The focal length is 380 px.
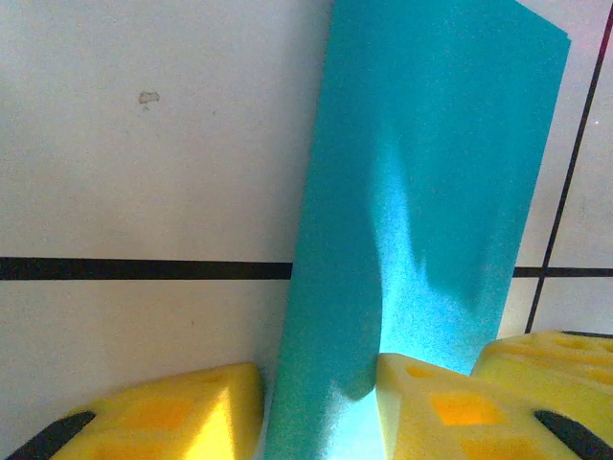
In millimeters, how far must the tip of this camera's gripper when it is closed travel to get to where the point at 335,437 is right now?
19

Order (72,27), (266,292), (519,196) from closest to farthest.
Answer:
(72,27) → (266,292) → (519,196)

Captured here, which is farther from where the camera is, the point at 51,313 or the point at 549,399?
the point at 549,399

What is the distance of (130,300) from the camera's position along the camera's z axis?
0.069m

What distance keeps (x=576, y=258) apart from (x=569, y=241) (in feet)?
0.034

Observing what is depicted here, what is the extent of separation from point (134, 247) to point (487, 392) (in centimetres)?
7.0

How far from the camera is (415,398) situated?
68mm

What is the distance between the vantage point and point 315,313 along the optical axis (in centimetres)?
8.5

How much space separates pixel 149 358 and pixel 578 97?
14.4 centimetres

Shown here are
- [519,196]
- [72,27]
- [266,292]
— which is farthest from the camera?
[519,196]

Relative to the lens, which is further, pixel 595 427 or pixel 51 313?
pixel 595 427

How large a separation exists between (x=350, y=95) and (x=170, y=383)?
0.068 m

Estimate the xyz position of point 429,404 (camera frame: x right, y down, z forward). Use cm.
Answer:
(2.2, 3.0, 6.6)

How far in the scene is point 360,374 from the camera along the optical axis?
9.4 cm

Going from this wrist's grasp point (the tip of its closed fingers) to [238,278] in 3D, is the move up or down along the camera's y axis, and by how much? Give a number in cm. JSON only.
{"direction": "up", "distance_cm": 2.5}

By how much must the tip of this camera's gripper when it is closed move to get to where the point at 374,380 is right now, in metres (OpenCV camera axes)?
(0.017, 0.004, 0.003)

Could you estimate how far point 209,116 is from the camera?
6.8 centimetres

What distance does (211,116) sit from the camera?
0.224 ft

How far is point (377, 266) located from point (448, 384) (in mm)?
29

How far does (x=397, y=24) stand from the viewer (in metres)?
0.078

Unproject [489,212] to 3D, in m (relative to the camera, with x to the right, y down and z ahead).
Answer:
(0.053, -0.006, 0.108)

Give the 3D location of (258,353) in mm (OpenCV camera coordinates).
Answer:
(-10, 27, 85)

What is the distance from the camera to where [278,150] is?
2.99 inches

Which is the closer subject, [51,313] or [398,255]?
[51,313]

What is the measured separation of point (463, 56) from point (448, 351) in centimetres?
8.2

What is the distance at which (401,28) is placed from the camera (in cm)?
7.9

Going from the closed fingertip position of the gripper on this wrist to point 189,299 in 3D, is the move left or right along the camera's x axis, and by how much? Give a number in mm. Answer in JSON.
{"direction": "left", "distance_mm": 24}
